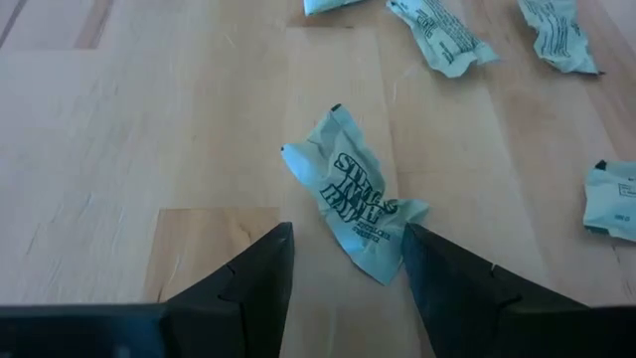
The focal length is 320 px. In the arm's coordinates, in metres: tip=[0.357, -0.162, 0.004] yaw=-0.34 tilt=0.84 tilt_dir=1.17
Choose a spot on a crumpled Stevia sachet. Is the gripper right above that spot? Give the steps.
Crumpled Stevia sachet: pixel (354, 196)
Going straight down, the gripper lands at: (350, 238)
Gap right in the image ~ 0.000 m
Gap up in the image ~ 0.011 m
Image right, in the arm's axes = (cos(yaw), sin(yaw)) = (cos(-0.34), sin(-0.34)) = (0.943, -0.333)
Image up, in the arm's axes = (-sin(yaw), cos(yaw)) = (0.333, 0.943)
Move = gap right * image right + gap up * image up = 0.000 * (0.943, -0.333) + 0.011 * (0.333, 0.943) = (0.004, 0.010) m
Target = tip + move = (0.357, -0.162) + (0.004, 0.010) = (0.361, -0.152) m
Distance to move = sqrt(0.004**2 + 0.010**2) = 0.011 m
Lined up (within 0.02 m)? 0.011 < 0.02, so yes
